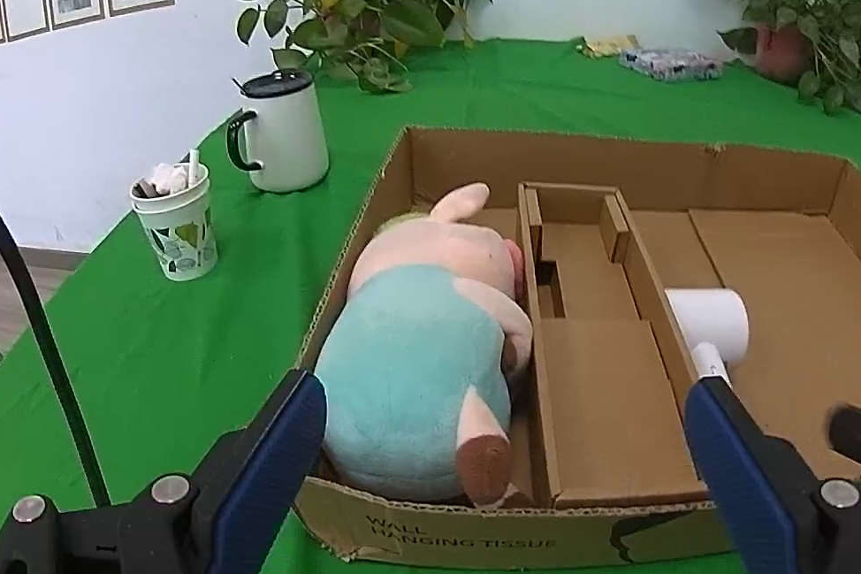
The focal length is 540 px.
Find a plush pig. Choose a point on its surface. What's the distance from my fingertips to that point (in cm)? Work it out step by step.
Where the fingertips would meet: pixel (504, 370), depth ~ 13.1 cm
Plush pig: pixel (425, 378), depth ~ 21.5 cm
Ahead = object depth - fingertip depth = 21.5 - 13.1 = 8.4 cm
Right of the fingertips ~ -3.2 cm
Down from the fingertips ~ 2.6 cm
Total distance = sqrt(ahead**2 + right**2 + down**2) = sqrt(8.4**2 + (-3.2)**2 + 2.6**2) = 9.4 cm
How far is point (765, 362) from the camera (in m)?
0.355
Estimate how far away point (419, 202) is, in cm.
51.1
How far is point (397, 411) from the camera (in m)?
0.209
